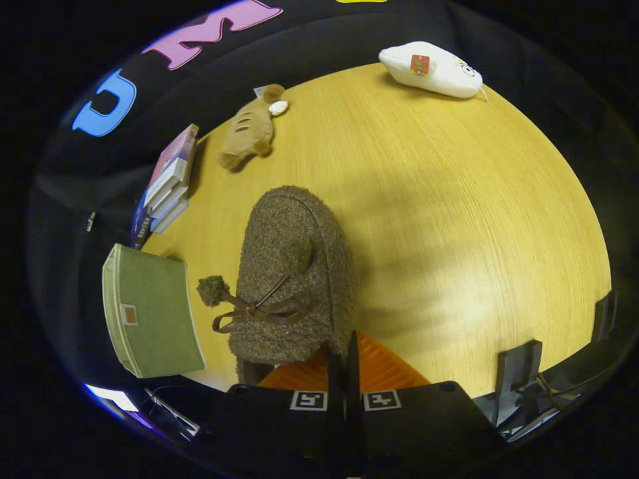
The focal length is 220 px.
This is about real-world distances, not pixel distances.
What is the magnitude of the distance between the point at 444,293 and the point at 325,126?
14.34 inches

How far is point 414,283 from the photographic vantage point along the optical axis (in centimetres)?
22.0

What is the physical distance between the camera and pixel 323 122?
14.12 inches

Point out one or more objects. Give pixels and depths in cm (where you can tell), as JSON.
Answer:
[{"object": "white plush toy", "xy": [432, 70]}, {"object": "round wooden table", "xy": [480, 219], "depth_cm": 20.2}, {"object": "storage box", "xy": [150, 320]}, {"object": "shoe", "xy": [293, 279]}, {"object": "tan plush fish", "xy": [250, 130], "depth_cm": 36.1}]

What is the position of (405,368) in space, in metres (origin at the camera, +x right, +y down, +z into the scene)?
(0.040, 0.073, 0.083)

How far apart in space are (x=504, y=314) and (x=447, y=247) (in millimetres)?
115

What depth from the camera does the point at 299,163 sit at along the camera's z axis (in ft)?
1.141

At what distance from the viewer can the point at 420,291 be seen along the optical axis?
0.214 metres

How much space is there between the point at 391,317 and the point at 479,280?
0.365 ft

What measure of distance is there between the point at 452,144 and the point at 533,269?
0.221m

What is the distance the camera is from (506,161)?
0.196 metres

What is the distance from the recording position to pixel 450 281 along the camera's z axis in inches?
7.93

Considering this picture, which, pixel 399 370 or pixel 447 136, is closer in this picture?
pixel 399 370

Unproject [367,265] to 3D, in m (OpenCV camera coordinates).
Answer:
(0.056, 0.035, 0.251)

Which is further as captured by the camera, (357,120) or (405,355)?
(357,120)

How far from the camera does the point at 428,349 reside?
0.190m

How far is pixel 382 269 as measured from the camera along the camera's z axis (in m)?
0.242

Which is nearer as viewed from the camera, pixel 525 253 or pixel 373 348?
pixel 373 348
